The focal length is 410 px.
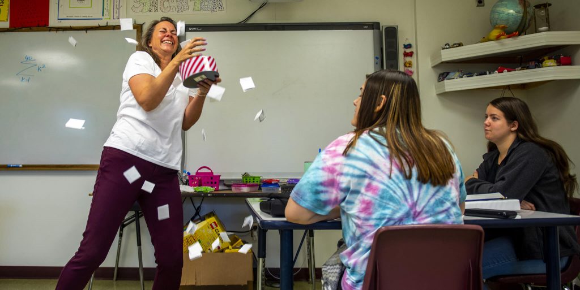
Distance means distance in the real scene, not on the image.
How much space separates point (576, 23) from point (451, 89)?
0.91 meters

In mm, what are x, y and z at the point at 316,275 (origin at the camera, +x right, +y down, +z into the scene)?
(206, 1018, 3205)

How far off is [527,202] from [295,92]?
194cm

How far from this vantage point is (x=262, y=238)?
168 cm

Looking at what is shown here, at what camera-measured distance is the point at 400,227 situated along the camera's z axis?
3.16 ft

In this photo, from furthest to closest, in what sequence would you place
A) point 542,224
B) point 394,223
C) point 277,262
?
point 277,262 → point 542,224 → point 394,223

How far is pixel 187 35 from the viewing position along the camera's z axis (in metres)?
3.29

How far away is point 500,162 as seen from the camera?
1.97 metres

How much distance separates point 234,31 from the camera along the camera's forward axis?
3.30 metres

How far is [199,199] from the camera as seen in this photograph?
3297 mm

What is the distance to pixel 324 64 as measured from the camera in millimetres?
3299

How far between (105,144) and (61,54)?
2.08 metres

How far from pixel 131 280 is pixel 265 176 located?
4.38ft

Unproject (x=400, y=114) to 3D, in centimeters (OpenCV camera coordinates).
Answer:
(30, -8, 112)

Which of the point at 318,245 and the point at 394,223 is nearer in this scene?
the point at 394,223

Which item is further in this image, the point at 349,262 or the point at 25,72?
the point at 25,72

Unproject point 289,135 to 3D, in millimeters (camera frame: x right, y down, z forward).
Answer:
(-7, -72, 3270)

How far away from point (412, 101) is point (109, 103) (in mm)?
2776

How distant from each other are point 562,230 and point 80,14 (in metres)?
3.58

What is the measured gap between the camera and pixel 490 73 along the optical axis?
10.1ft

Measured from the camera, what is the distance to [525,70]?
2.86 m

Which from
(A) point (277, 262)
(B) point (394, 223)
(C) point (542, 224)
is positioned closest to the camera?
(B) point (394, 223)

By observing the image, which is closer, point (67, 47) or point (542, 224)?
point (542, 224)
